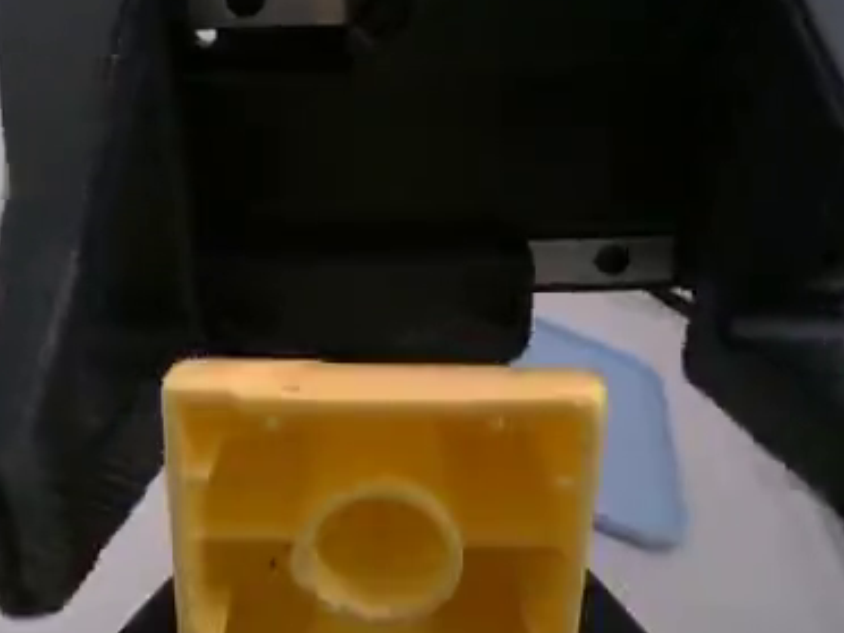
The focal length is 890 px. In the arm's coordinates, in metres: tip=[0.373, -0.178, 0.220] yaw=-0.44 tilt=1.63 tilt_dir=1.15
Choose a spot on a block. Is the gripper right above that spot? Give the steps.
Block: pixel (382, 579)
Going straight down, the gripper lands: below the picture
Gap right in the picture ≈ -0.004 m
Gap up in the picture ≈ -0.017 m (as if seen from straight overhead; perspective puts the point's pixel above the landing spot)
Picture right, in the arm's axes = (cos(yaw), sin(yaw)) = (cos(-0.44), sin(-0.44)) = (0.905, -0.426)
Picture up, in the arm's axes = (-sin(yaw), cos(yaw)) = (0.426, 0.905)
Move = gap right × picture right + gap up × picture up = -0.004 × (0.905, -0.426) + (-0.017) × (0.426, 0.905) = (-0.011, -0.014) m
New position = tip + move = (0.373, -0.178) + (-0.011, -0.014) = (0.362, -0.192) m
Distance to move = √((-0.011)² + (-0.014)²) = 0.018 m
Lined up (within 0.02 m)? 0.018 < 0.02, so yes
